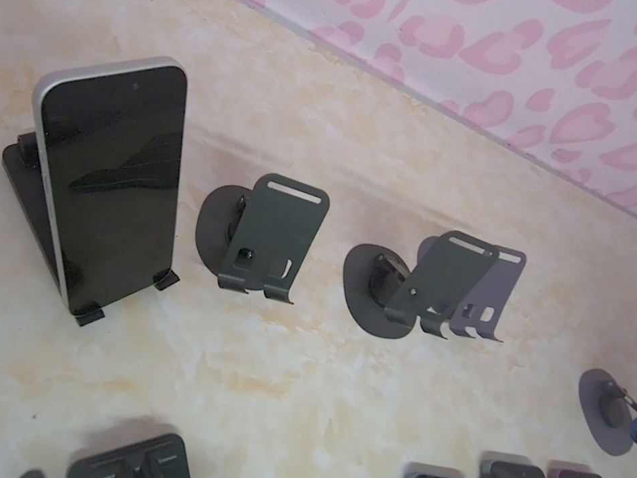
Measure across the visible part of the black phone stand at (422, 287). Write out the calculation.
Actual size: about 11.1 cm
Edges: (345, 299), (482, 278)
Size in pixels = sqrt((482 - 345)^2 + (299 - 278)^2) = 139 px
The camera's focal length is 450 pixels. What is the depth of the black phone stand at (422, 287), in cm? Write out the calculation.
Distance from the camera = focal length * actual size / size in pixels = 450 * 11.1 / 139 = 35.9 cm
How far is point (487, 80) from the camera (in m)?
0.552
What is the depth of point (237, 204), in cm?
37.9
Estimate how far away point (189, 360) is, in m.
0.319
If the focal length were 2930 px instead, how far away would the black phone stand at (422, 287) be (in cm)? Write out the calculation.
Distance from the camera = focal length * actual size / size in pixels = 2930 * 11.1 / 139 = 234.0 cm
